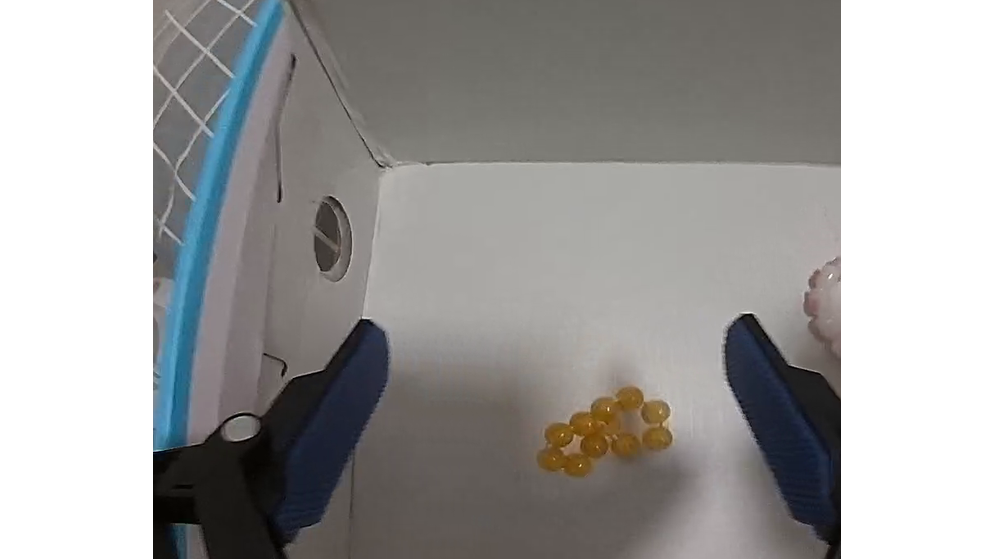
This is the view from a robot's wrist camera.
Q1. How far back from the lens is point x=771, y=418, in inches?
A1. 3 in

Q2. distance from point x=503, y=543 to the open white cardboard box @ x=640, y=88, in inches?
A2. 8 in

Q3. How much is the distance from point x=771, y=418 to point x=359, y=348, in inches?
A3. 3 in

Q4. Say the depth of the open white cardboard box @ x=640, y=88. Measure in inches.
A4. 7 in

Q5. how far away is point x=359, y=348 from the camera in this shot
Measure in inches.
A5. 4 in

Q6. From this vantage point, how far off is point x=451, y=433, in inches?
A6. 8 in

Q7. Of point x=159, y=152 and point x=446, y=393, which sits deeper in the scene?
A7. point x=159, y=152

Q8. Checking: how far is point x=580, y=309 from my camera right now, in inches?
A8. 9 in

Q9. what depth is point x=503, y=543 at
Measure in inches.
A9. 7 in

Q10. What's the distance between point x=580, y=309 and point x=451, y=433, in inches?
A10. 3 in

